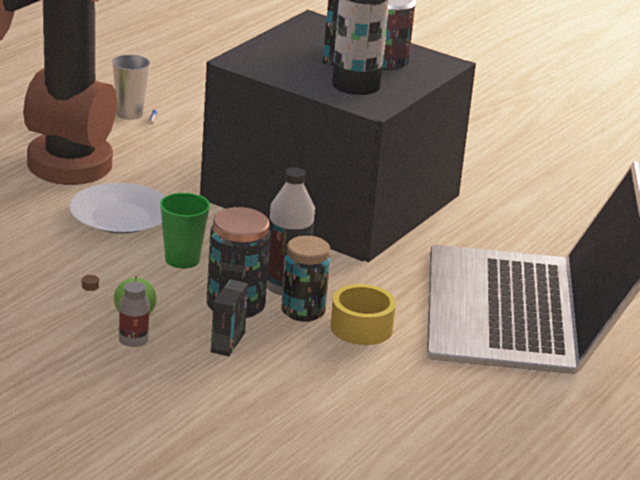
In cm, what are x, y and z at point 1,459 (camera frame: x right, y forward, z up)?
(-40.9, 236.6, -28.2)

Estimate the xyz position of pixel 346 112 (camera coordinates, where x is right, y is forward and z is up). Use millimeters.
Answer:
(40, 2787, 193)

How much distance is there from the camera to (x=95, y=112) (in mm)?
2988

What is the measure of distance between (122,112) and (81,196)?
33.4 centimetres

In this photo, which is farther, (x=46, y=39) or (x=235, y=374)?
(x=46, y=39)

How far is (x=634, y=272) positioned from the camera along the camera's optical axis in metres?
2.598

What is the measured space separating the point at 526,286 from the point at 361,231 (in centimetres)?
26.8

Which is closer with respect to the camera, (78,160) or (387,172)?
(387,172)

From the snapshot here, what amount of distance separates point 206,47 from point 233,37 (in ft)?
0.251

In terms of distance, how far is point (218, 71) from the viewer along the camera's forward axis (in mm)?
2895

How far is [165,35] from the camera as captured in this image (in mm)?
3596

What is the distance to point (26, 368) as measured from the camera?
2552mm

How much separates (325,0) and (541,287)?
118.7 centimetres

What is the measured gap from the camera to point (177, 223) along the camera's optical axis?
2772 millimetres

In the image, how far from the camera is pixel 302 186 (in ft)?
8.902

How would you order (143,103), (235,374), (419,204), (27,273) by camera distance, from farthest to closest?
(143,103), (419,204), (27,273), (235,374)

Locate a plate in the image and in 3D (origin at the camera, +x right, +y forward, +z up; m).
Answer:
(118, 207), at (-0.325, 2.966, 0.052)

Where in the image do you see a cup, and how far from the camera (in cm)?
(183, 228), 277.6 cm

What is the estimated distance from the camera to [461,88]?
2965 millimetres
